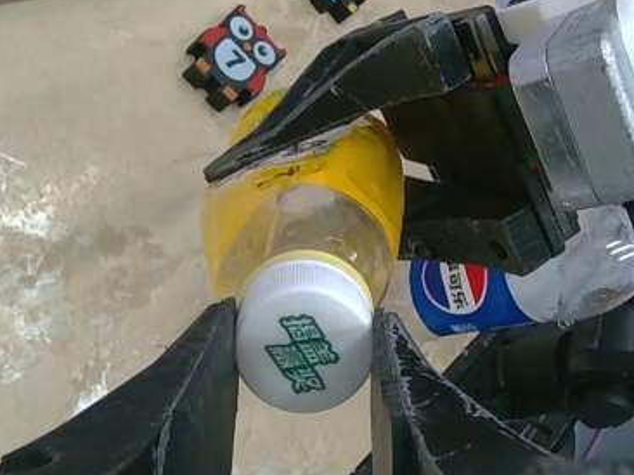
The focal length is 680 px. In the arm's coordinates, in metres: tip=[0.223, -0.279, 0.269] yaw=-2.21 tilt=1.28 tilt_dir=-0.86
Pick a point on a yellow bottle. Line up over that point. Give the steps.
Yellow bottle: at (304, 227)
Where the gripper would land: (302, 318)
Gap right in the picture ≈ 0.007 m
Gap up in the picture ≈ 0.025 m
Picture right, in the arm's axes = (cos(yaw), sin(yaw)) = (cos(-2.21), sin(-2.21)) = (-0.597, -0.803)
Picture up, in the arm's axes = (-sin(yaw), cos(yaw)) = (0.803, -0.597)
Move = gap right · picture right + gap up · picture up = 0.007 · (-0.597, -0.803) + 0.025 · (0.803, -0.597) = (0.016, -0.021) m
New position = tip + move = (0.223, -0.279) + (0.016, -0.021) = (0.239, -0.300) m
Distance to move = √(0.016² + (-0.021)²) = 0.026 m
Lined up already (within 0.02 m)? 0.026 ≥ 0.02, so no
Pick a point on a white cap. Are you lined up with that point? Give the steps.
White cap: at (304, 318)
Where the gripper would land: (302, 318)
Gap right in the picture ≈ -0.005 m
Gap up in the picture ≈ -0.002 m
Picture right, in the arm's axes = (cos(yaw), sin(yaw)) = (cos(-2.21), sin(-2.21)) = (-0.597, -0.803)
Picture up, in the arm's axes = (-sin(yaw), cos(yaw)) = (0.803, -0.597)
Move = gap right · picture right + gap up · picture up = -0.005 · (-0.597, -0.803) + (-0.002) · (0.803, -0.597) = (0.001, 0.005) m
New position = tip + move = (0.223, -0.279) + (0.001, 0.005) = (0.224, -0.274) m
Distance to move = √(0.001² + 0.005²) = 0.005 m
Lined up (within 0.02 m)? 0.005 < 0.02, so yes
